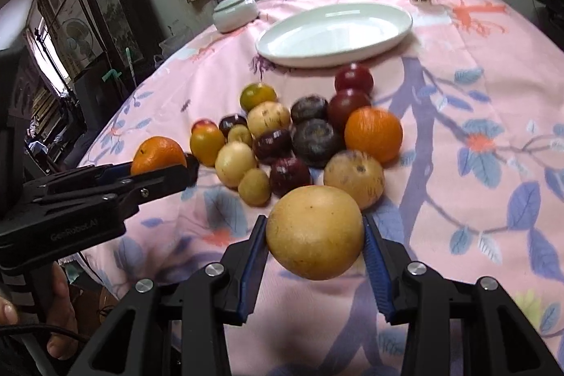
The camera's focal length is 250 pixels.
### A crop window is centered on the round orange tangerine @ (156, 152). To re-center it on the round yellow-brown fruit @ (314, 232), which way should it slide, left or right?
right

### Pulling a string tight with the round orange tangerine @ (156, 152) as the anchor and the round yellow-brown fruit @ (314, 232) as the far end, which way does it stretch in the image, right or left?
right

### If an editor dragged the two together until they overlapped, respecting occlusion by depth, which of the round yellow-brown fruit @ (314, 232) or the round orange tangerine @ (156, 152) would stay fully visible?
the round yellow-brown fruit

